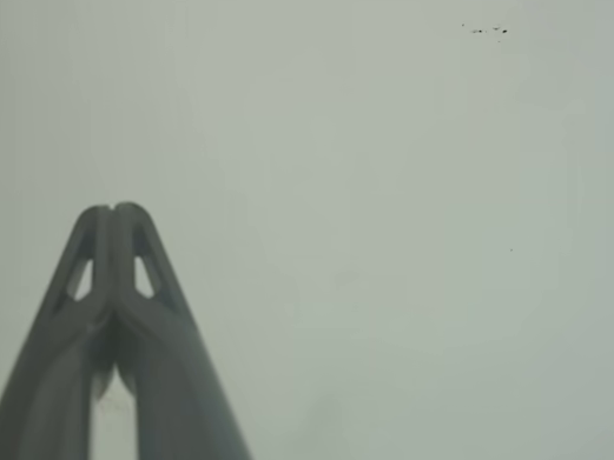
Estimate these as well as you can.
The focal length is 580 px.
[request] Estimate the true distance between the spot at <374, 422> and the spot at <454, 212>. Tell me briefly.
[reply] Around 39.1 centimeters.
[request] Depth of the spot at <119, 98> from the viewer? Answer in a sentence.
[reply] It's 57.0 centimeters away.
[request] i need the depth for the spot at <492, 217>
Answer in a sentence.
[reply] The spot at <492, 217> sits about 78.8 centimeters away.
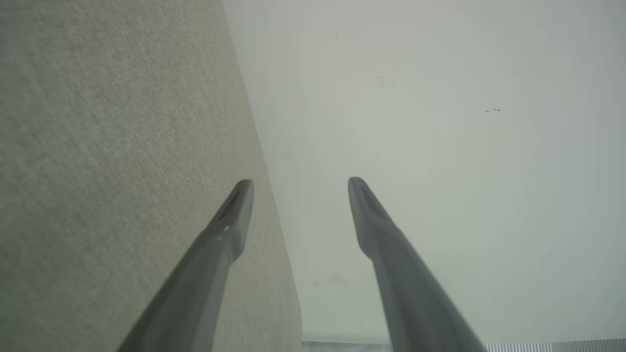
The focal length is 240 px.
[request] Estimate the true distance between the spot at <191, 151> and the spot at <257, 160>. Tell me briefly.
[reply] Around 16.6 centimeters.
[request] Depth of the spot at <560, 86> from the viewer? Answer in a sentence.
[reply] It's 52.1 centimeters away.
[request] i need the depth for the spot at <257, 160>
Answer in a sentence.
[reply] The spot at <257, 160> sits about 37.5 centimeters away.
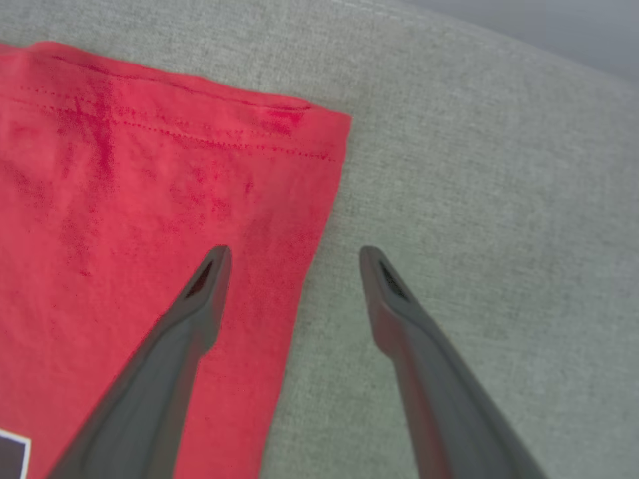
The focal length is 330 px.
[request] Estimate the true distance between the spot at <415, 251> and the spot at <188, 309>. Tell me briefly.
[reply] Around 11.0 centimeters.
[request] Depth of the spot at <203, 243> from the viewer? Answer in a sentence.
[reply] It's 13.8 centimeters away.
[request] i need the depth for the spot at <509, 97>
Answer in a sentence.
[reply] The spot at <509, 97> sits about 16.3 centimeters away.
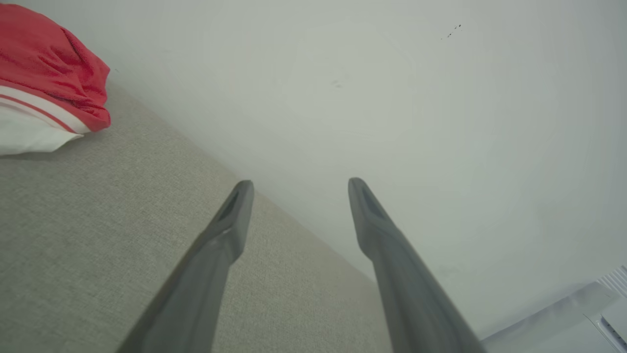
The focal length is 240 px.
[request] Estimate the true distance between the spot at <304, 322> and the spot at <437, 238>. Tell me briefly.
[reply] Around 62.1 centimeters.
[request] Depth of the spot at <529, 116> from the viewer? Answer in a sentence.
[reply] It's 61.4 centimeters away.
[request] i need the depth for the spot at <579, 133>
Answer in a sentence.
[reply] The spot at <579, 133> sits about 64.1 centimeters away.
